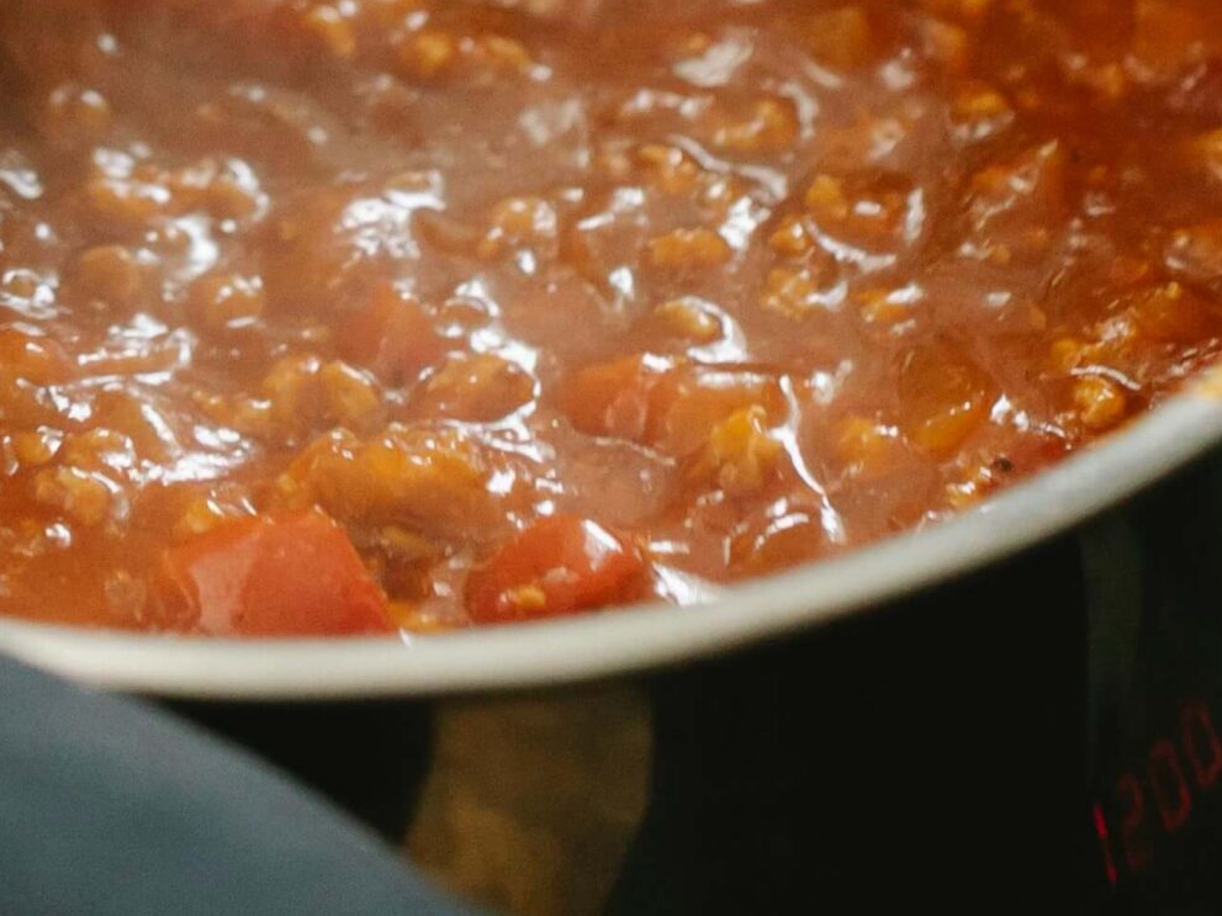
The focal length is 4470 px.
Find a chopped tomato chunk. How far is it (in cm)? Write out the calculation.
Position in the image: (278, 580)
Endpoints: (167, 573), (385, 592)
Size in pixels = sqrt((385 - 167)^2 + (592 - 573)^2) = 219 px
Physical size ≈ 2.2 cm
Distance from the camera = focal length * physical size / size in pixels = 4470 * 2.2 / 219 = 44.9 cm
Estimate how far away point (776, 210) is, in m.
0.520
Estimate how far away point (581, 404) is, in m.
0.487
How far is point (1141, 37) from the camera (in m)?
0.549
